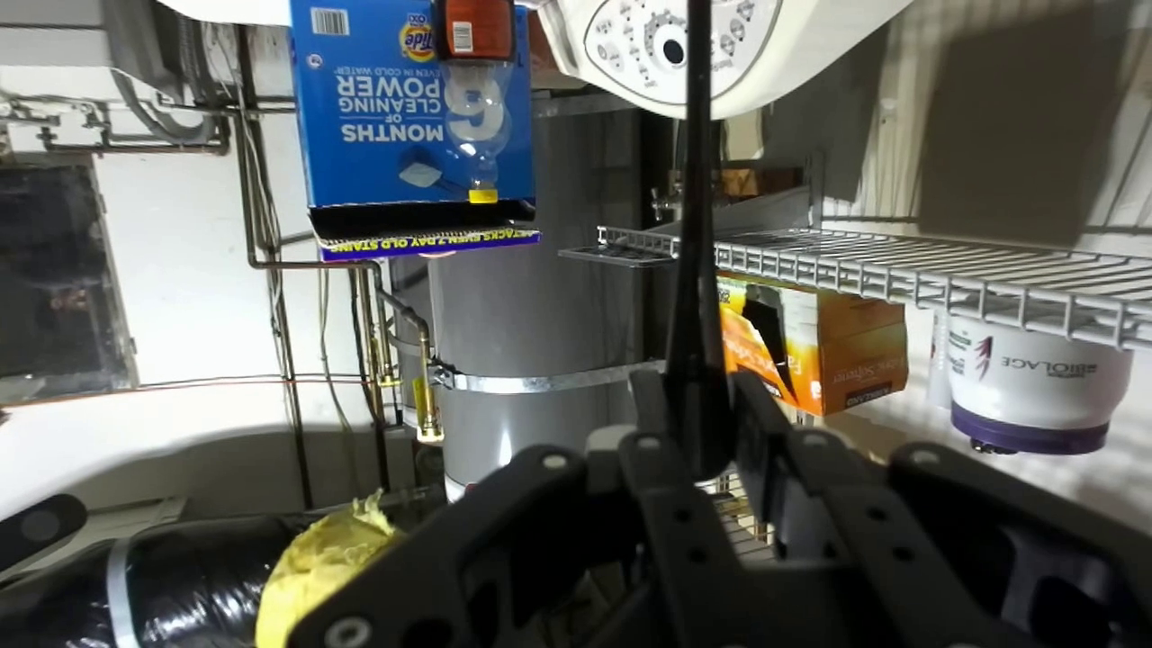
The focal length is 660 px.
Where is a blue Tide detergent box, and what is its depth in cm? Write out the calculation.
Location: (414, 120)
Endpoints: (300, 131), (530, 118)
Span in the image = √((530 - 300)² + (131 - 118)²) = 230 px
Physical span ≈ 29.2 cm
Distance = focal length · physical span / span in the image = 660 · 29.2 / 230 = 83.8 cm
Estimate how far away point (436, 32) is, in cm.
81.3
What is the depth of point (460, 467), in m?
1.503
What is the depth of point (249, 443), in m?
2.331
